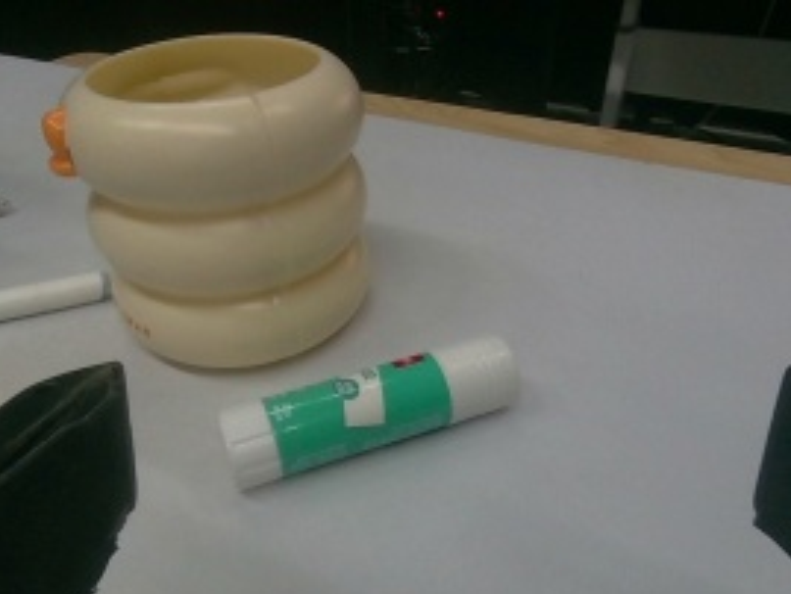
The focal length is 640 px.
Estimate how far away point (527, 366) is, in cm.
23.9
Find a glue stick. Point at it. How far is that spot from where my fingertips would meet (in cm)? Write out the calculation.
Where the fingertips would meet: pixel (428, 401), depth ≈ 11.2 cm
Glue stick: pixel (316, 424), depth ≈ 19.1 cm
Forward = object depth - fingertip depth = 19.1 - 11.2 = 7.9 cm
Right of the fingertips ≈ -2.7 cm
Down from the fingertips ≈ 1.3 cm
Distance = sqrt(forward^2 + right^2 + down^2) = sqrt(7.9^2 + (-2.7)^2 + 1.3^2) = 8.4 cm
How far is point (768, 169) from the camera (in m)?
0.408
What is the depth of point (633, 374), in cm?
23.5
